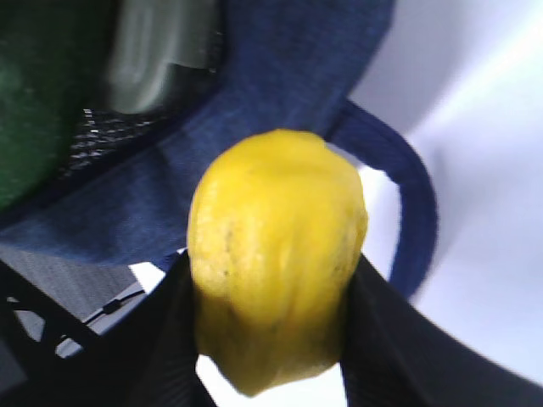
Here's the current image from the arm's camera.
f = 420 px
How much length does the yellow lemon have? In cm, please. Round it.
The longest visible dimension of the yellow lemon is 6 centimetres.

I'd like to know the width of the yellow lemon. In cm, please. Round it.
Edge to edge, the yellow lemon spans 4 centimetres.

How far off is the green cucumber at (30, 110) from the lunch box at (153, 51)? In cm, please. Round it.
The green cucumber lies at a distance from the lunch box of about 5 centimetres.

The yellow lemon — depth? In cm, please. Round it.
In camera coordinates, the yellow lemon has a depth of 9 centimetres.

What's the depth to the green cucumber? In cm, please. Round it.
The z-distance from the camera to the green cucumber is 13 centimetres.

